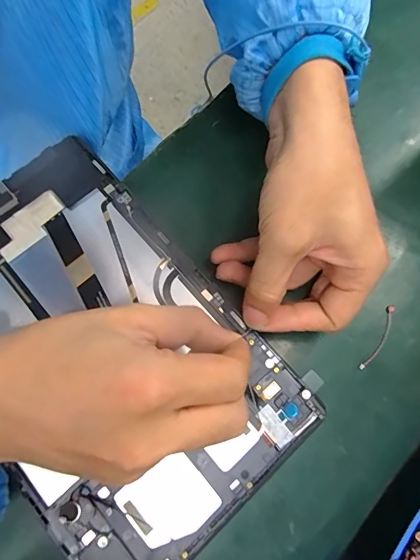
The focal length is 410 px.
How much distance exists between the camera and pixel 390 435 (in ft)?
0.864

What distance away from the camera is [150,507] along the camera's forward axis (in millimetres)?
230

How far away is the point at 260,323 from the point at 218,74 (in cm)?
109.9

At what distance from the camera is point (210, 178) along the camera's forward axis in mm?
308

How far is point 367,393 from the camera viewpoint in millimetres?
271

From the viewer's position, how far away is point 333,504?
0.831ft

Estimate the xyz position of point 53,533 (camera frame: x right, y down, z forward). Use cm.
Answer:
(-8.0, 13.0, 22.2)

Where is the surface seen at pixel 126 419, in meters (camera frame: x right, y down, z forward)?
(-0.033, 0.055, 0.168)

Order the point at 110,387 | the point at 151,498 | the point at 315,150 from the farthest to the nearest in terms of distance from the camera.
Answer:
the point at 151,498, the point at 315,150, the point at 110,387

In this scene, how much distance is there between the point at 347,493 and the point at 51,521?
16.8 centimetres

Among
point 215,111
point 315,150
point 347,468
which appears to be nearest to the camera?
point 315,150

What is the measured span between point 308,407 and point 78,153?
0.218m

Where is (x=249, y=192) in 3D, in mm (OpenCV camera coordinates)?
(29, -65, 303)

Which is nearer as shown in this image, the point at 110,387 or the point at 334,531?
the point at 110,387

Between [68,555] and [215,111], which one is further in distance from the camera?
[215,111]

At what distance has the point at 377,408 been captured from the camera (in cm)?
26.9

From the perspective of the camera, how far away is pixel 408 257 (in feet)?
0.974

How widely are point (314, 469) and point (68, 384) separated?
6.44 inches

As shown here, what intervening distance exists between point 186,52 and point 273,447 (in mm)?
1145

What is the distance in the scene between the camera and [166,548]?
0.225m

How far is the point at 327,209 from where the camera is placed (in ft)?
0.683

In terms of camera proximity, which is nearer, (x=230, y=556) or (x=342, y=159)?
(x=342, y=159)

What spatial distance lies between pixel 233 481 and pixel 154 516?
46 mm
